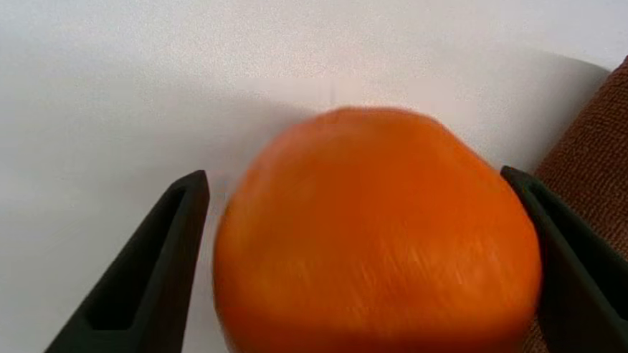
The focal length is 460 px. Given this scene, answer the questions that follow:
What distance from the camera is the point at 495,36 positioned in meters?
0.146

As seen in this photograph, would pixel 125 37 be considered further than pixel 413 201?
Yes

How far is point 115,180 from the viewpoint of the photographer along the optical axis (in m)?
0.142

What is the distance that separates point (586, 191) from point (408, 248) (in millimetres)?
82

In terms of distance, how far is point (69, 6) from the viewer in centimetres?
13.5

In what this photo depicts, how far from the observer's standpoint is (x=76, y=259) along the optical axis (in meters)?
0.143

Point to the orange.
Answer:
[373, 277]

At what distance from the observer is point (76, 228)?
142mm

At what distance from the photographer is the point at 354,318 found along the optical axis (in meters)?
0.068

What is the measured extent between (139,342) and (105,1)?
0.105 metres

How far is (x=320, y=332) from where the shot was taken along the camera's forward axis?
6.9 centimetres

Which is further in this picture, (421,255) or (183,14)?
(183,14)

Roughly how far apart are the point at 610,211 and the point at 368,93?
75mm

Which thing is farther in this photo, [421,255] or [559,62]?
[559,62]

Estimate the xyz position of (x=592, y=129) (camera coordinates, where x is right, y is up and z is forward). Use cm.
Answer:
(7.8, 1.3, 12.8)

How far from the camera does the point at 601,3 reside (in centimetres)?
14.7

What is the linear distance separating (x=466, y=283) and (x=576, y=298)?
0.087ft

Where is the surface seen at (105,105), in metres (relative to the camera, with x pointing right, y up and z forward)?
(-0.062, 0.021, 0.139)
